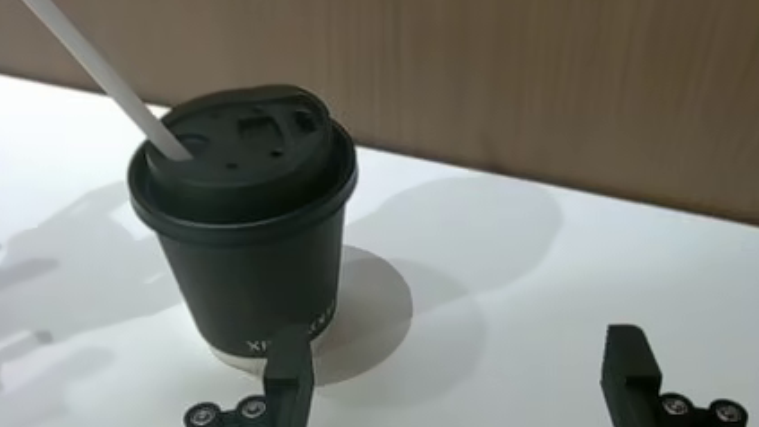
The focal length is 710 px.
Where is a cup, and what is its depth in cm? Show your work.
Position in the image: (253, 257)
Edges: (169, 264), (355, 163)
Apparent size = sqrt((355 - 169)**2 + (264 - 163)**2) = 212 px
Actual size ~ 8.1 cm
Depth = focal length * actual size / apparent size = 710 * 8.1 / 212 = 27.1 cm
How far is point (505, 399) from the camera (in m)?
0.321
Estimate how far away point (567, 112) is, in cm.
40.2
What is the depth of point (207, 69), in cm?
47.0
